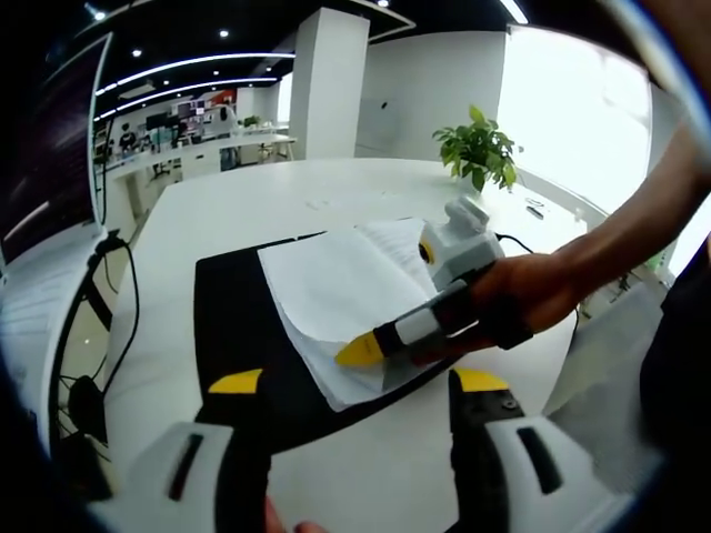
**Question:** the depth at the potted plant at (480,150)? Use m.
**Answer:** 0.762

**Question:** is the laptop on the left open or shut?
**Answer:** the laptop is open.

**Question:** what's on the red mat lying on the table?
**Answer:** the mat is black, and there's white cloth or paper on it

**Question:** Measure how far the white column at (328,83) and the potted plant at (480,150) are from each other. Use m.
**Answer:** 2.394

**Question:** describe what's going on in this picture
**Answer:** someone is reaching in from the right with a yellow-tipped gripper device over a white sheet of cloth or paper on a dark mat. the mat is on a big white table with a leafy plant near a bright window and an open laptop on the left. behind it there's an office with desks, people and strip lights on a dark ceiling.

